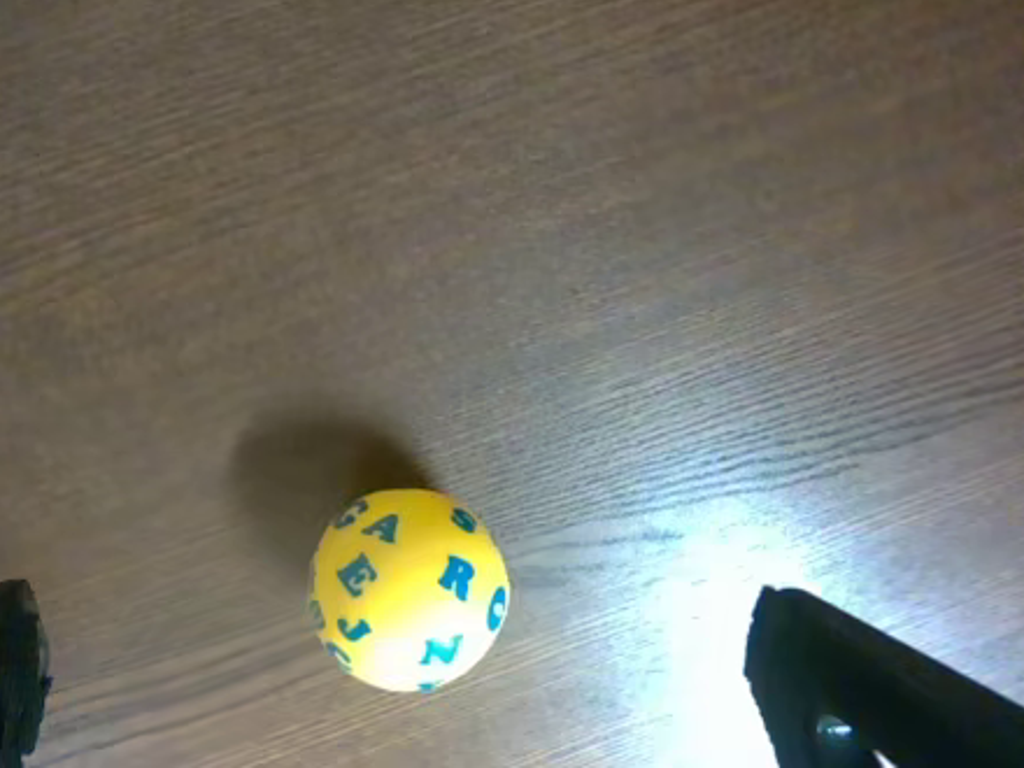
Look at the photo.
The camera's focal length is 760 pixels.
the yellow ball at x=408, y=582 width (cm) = 6.2
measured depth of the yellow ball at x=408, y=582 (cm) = 22.7
